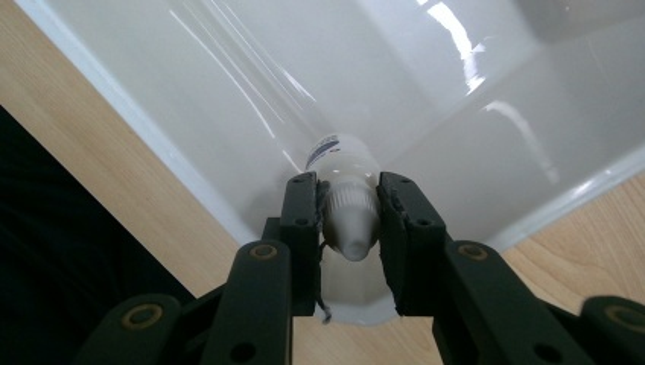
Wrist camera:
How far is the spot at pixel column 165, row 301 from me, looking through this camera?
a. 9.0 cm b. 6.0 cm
b
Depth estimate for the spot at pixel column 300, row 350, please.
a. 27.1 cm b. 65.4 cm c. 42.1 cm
a
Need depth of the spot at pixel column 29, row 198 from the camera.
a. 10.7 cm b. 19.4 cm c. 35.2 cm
c
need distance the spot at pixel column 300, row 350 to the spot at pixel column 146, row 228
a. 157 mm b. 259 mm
a
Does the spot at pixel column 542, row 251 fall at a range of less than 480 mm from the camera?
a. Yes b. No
a
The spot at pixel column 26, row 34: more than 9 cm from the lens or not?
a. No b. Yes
b
